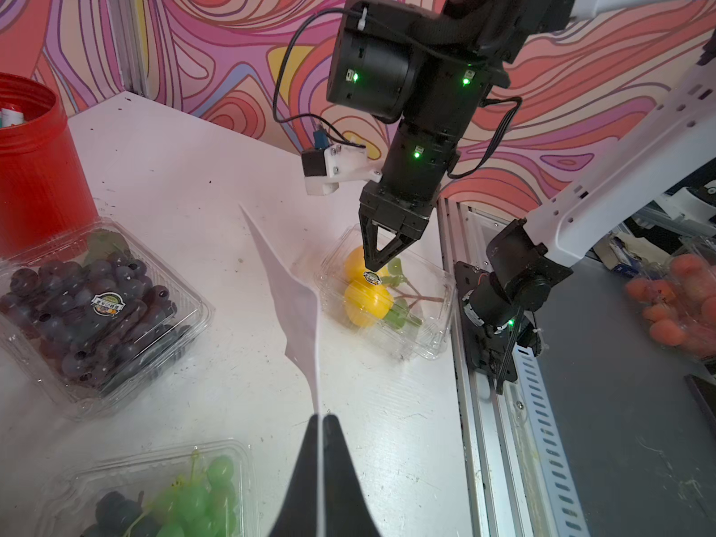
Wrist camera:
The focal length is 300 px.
From the fingertips, the distance to the small round sticker seen at (106, 303) comes to 26.2 centimetres.
The depth of the red pen cup seen at (14, 176) is 27.8 centimetres.
Compared with the jaws, the red pen cup seen at (14, 176) is off to the left.
